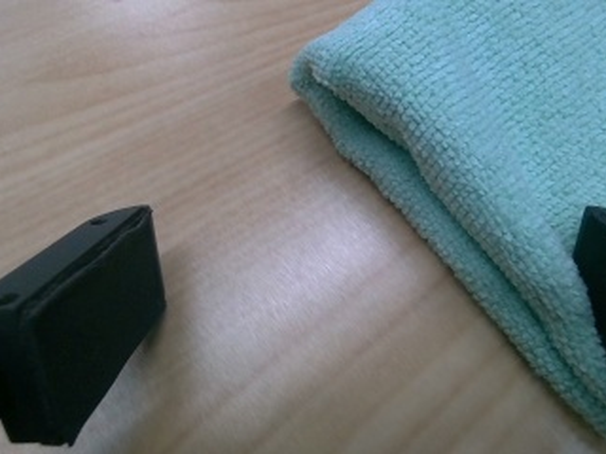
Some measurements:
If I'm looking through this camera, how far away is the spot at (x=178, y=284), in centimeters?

about 10 centimeters

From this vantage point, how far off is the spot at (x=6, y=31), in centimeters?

about 13 centimeters

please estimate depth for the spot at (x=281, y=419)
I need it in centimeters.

about 9 centimeters

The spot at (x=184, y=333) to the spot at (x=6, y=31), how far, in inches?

about 4 inches

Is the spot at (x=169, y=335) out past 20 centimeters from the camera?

no

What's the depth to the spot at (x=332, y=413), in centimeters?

about 9 centimeters

